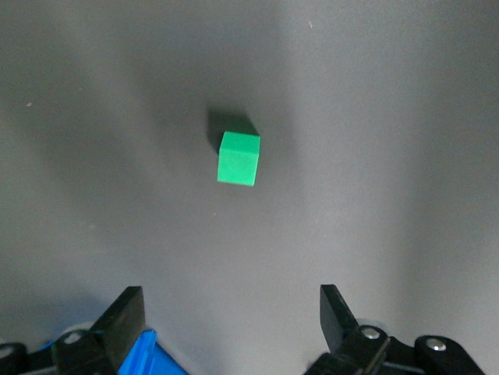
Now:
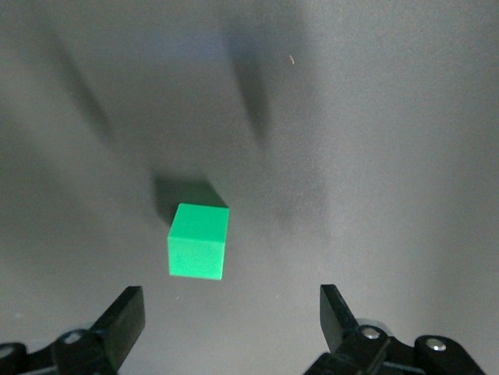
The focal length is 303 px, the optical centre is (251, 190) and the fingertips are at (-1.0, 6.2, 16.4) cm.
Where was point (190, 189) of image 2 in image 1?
[233, 120]
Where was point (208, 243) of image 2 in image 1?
[248, 155]
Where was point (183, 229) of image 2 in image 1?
[230, 144]
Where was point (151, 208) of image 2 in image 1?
[204, 135]
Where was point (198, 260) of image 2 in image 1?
[239, 168]
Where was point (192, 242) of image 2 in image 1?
[237, 153]
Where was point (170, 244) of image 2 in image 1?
[220, 155]
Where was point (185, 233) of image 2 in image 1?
[232, 146]
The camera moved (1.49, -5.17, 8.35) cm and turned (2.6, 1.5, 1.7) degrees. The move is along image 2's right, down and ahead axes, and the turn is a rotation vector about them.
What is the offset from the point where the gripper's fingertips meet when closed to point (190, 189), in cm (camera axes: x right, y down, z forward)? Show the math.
Same point in image 1: (233, 120)
Lens distortion: small
With the camera's turn undone = (233, 120) rotated by (-2.6, -1.5, -1.7) degrees = (223, 135)
Shift in y = 135 − 189 = -54 px
Pixels from centre = 135 − 190 = -55 px
Depth = (focal length × move down − pixels from centre × move ahead) ÷ shift = (303 × (-5.17) − (-55) × 8.35) ÷ (-54) = (-1566.51 − (-459.25)) ÷ (-54) = -1107.26 ÷ (-54) = 20.5 cm
Right of the camera = (x − centre x) × depth ÷ focal length = (190 − 251) × 20.5 ÷ 303 = -4.1 cm
Down from the camera = (y − centre y) × depth ÷ focal length = (189 − 190) × 20.5 ÷ 303 = -0.1 cm
From the fingertips = (right, down, depth) − fingertips = (-4.1, -0.1, 20.5) − (-1.0, 6.2, 16.4) = (-3.1, -6.3, 4.1) cm
If I closed now, would that point be between the fingertips? no
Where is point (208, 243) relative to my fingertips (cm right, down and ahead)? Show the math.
Same point in image 1: (248, 155)
Lens distortion: small
With the camera's turn undone = (248, 155) rotated by (-2.6, -1.5, -1.7) degrees = (239, 169)
Shift in y = 169 − 243 = -74 px
Pixels from centre = 169 − 190 = -21 px
Depth = (focal length × move down − pixels from centre × move ahead) ÷ shift = (303 × (-5.17) − (-21) × 8.35) ÷ (-74) = (-1566.51 − (-175.35)) ÷ (-74) = -1391.16 ÷ (-74) = 18.8 cm
Right of the camera = (x − centre x) × depth ÷ focal length = (208 − 251) × 18.8 ÷ 303 = -2.7 cm
Down from the camera = (y − centre y) × depth ÷ focal length = (243 − 190) × 18.8 ÷ 303 = 3.3 cm
From the fingertips = (right, down, depth) − fingertips = (-2.7, 3.3, 18.8) − (-1.0, 6.2, 16.4) = (-1.7, -2.9, 2.4) cm
If I closed now, would that point be between the fingertips? no
